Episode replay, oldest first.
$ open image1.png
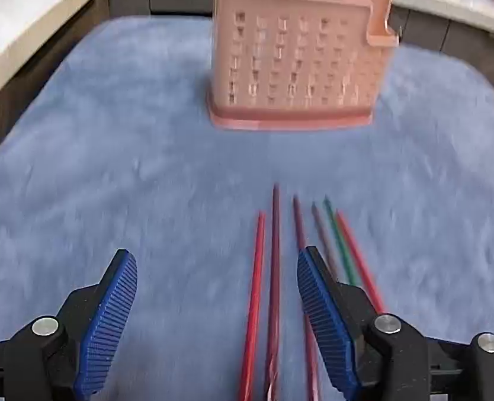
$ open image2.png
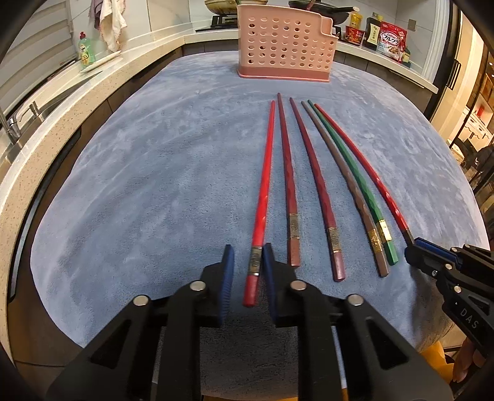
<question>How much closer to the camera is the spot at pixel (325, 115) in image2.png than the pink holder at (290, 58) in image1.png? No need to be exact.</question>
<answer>89 millimetres</answer>
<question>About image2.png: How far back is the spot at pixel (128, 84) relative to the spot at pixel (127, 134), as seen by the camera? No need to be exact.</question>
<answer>120 millimetres</answer>
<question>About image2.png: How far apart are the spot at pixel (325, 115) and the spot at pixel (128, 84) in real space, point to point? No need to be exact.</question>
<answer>428 millimetres</answer>
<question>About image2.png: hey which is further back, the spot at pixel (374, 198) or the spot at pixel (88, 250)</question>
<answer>the spot at pixel (374, 198)</answer>
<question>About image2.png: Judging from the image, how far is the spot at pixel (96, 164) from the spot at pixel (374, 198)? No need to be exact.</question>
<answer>302 millimetres</answer>
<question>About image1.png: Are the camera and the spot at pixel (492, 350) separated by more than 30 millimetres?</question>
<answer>yep</answer>
